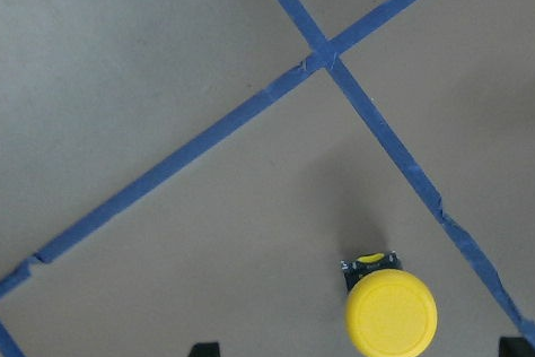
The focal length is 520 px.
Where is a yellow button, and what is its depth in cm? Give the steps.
Pixel: (392, 313)
Edges: (345, 316), (437, 316)
Apparent span = 437 - 345 = 92 px
Physical span: about 4.5 cm
Depth = focal length * physical span / apparent span = 520 * 4.5 / 92 = 25.4 cm
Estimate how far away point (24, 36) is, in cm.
34.7
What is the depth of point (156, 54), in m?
0.344
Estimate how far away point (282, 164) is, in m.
0.341
